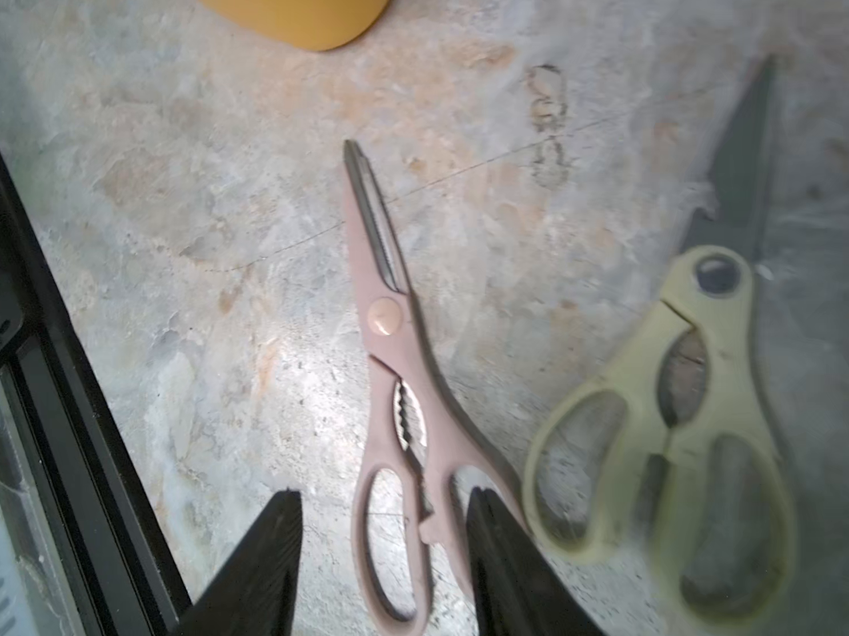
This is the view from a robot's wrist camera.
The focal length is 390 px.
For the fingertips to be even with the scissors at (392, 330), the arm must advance 8.4 cm.
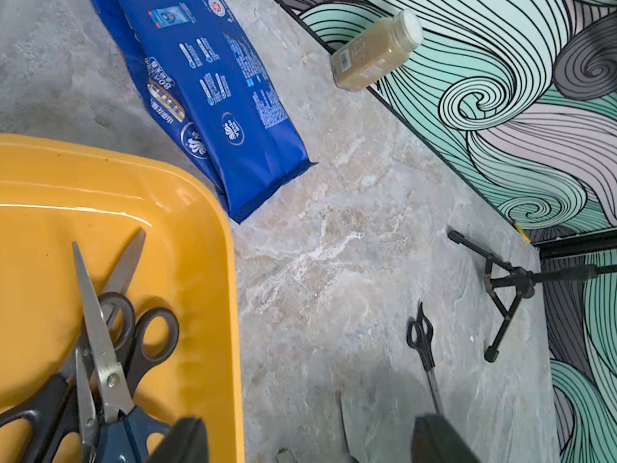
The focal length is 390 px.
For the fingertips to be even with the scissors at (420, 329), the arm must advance 31.5 cm.
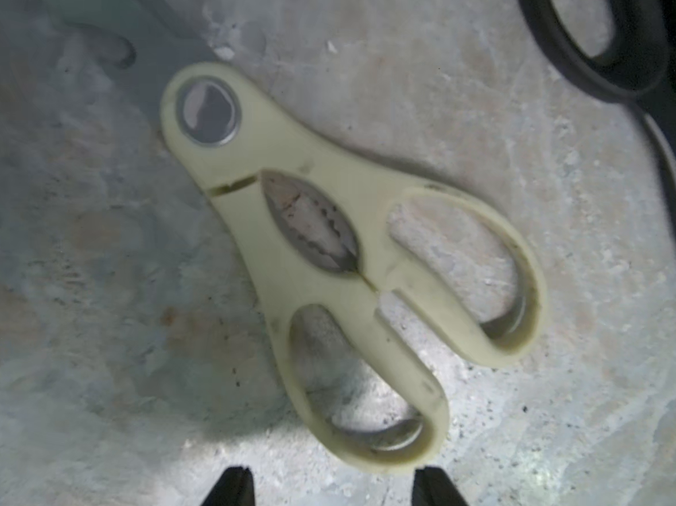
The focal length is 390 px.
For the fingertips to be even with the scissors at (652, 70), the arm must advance 6.6 cm.
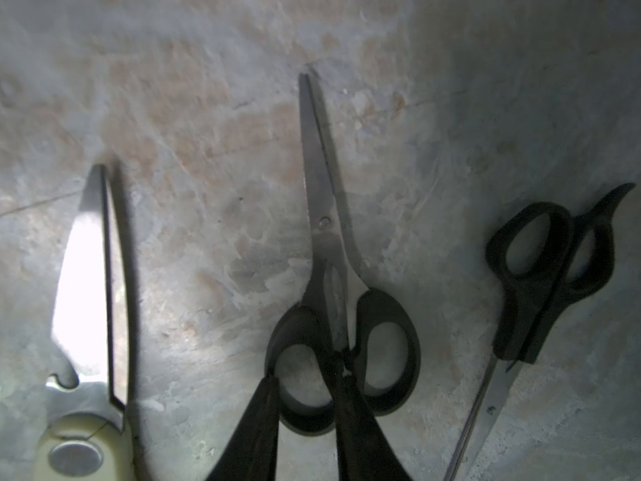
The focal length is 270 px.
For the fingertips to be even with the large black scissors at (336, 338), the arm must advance 1.2 cm.
